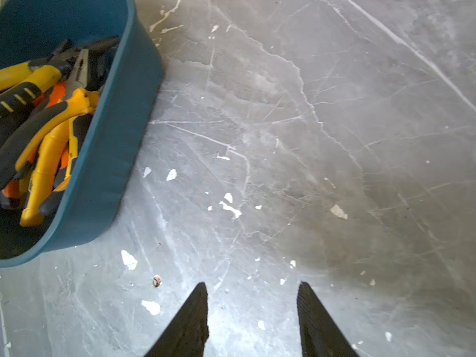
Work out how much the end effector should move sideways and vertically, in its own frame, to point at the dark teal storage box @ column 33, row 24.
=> Left 9.4 in, then up 5.2 in.
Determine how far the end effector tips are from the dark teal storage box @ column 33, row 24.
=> About 13.4 in.
